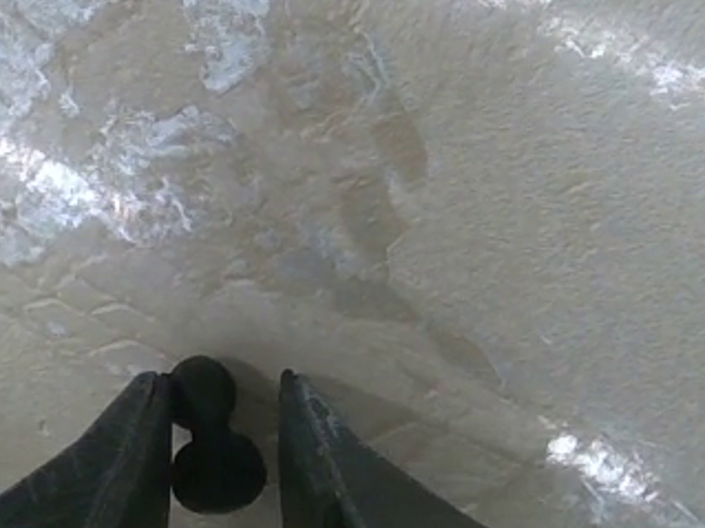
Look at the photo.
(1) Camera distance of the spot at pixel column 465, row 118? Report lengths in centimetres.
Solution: 14.1
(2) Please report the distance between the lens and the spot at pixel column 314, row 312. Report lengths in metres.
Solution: 0.150
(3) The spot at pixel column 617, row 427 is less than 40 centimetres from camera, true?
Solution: Yes
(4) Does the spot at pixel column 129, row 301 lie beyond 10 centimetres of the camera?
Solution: Yes
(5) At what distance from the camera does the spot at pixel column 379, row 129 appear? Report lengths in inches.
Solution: 5.6
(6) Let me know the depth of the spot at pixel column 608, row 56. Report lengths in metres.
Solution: 0.138
